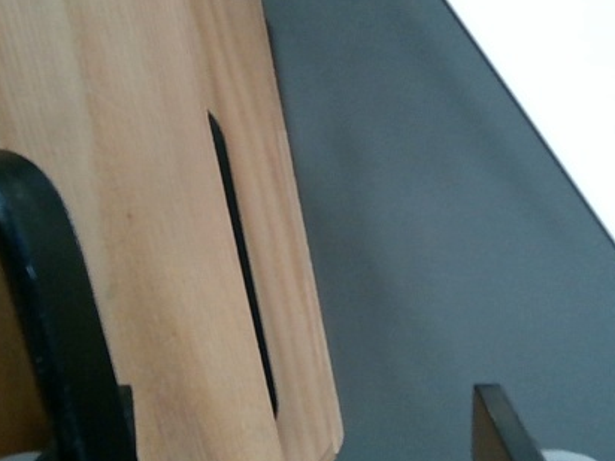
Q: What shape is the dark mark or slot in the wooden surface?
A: It is long and narrow, tapering towards its upper end.
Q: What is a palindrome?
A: A palindrome is a word or phrase that reads the same forwards and backwards.
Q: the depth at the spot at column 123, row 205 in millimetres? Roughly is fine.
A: 187
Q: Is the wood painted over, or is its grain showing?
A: Its grain is showing
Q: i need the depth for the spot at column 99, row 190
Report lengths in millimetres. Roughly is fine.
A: 179
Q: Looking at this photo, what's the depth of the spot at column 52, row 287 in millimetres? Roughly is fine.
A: 110
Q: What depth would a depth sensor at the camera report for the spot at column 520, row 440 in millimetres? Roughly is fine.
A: 111
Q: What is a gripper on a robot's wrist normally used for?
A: Grasping and holding objects
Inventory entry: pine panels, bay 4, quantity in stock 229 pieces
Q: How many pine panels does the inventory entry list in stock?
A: 229 pieces
